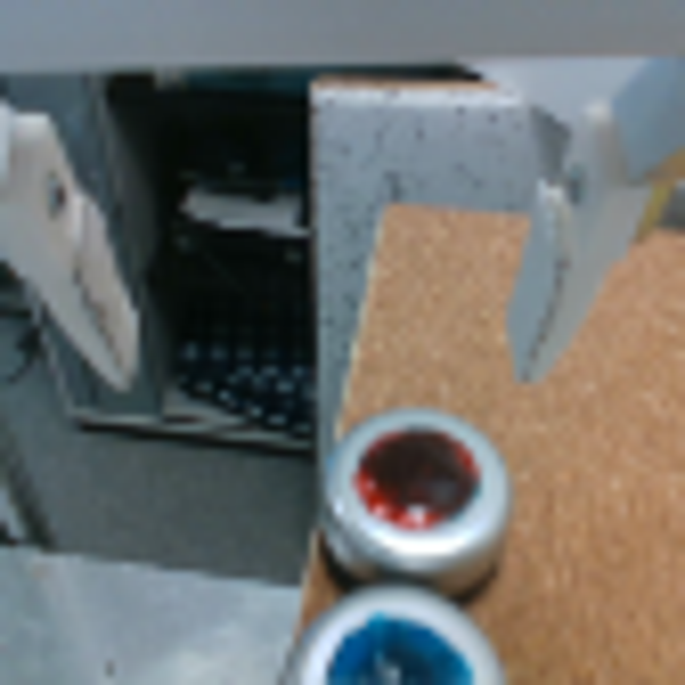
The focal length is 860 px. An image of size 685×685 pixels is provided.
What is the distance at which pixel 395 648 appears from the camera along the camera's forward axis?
0.26 metres

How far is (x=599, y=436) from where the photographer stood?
363 millimetres

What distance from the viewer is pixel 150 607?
0.77 m

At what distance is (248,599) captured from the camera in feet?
2.56

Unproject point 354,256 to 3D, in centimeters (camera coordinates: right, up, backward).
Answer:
(0.6, 12.5, -123.4)

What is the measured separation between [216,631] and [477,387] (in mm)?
477

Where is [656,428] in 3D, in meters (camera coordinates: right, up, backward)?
(0.130, -0.036, -0.367)

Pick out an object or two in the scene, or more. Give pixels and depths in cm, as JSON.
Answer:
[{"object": "blue button", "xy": [395, 648], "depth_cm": 25.5}, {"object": "round red button", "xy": [419, 501], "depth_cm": 29.1}, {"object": "cork-topped wooden box", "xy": [574, 452], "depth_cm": 35.7}]

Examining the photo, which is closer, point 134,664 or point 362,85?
point 134,664

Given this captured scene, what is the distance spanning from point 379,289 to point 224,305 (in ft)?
5.77

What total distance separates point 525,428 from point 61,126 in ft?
4.44

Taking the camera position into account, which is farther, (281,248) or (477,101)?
(281,248)

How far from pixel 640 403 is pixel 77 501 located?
1.71 m

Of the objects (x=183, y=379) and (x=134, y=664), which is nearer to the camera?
(x=134, y=664)

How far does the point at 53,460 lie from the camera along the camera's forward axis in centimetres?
197.1

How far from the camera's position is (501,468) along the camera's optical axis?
306mm

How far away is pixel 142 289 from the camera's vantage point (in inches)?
69.96

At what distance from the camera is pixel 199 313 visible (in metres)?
2.13
